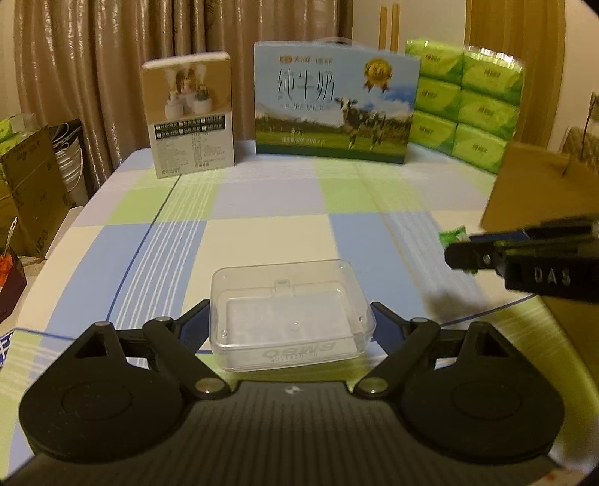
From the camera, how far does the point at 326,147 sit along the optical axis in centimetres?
47.0

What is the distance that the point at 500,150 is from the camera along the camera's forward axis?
44.3 centimetres

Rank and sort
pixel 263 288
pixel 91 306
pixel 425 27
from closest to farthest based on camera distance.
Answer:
1. pixel 263 288
2. pixel 91 306
3. pixel 425 27

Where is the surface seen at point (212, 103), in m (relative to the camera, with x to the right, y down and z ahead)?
(-0.118, -0.201, 0.370)

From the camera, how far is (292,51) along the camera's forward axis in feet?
1.221

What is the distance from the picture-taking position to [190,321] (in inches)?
4.52

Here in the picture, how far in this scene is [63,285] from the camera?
228 millimetres

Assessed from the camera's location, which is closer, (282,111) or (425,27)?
(282,111)

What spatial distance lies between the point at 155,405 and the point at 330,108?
1.525 feet

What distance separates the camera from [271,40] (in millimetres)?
1019

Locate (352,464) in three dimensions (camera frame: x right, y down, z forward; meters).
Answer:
(0.011, 0.040, 0.037)

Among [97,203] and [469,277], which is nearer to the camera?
[469,277]

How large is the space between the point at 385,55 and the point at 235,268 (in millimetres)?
414

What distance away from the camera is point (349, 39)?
42.44 inches

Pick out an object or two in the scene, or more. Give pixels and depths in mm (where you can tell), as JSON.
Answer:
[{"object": "green candy", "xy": [454, 234]}, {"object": "blue milk carton case", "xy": [333, 105], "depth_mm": 423}, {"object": "small brown product box", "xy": [190, 116], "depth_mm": 370}, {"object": "checked tablecloth", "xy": [261, 231], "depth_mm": 313}, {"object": "clear plastic box", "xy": [289, 317]}]

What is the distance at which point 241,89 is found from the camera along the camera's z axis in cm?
117.3

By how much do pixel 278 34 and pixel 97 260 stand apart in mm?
1221

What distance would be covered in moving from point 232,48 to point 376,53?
0.985 metres
